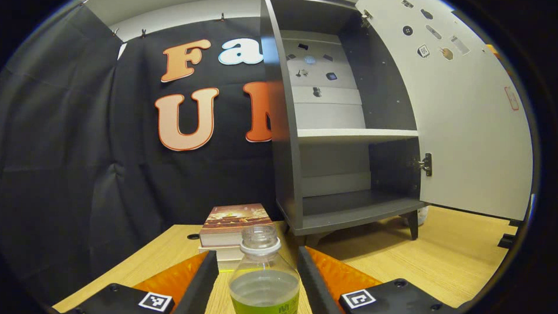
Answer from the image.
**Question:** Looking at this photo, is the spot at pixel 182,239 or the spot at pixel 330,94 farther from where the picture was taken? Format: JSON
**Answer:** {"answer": "spot at pixel 330,94"}

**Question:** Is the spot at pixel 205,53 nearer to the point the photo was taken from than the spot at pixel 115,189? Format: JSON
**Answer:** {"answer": false}

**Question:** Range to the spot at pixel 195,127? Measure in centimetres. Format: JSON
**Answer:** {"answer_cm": 74.0}

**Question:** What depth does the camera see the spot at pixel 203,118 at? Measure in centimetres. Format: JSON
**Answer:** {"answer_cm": 73.9}

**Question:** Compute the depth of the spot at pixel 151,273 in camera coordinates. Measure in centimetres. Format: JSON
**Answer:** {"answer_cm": 29.3}

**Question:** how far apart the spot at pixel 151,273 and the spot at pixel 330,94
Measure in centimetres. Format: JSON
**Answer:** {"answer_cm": 86.2}

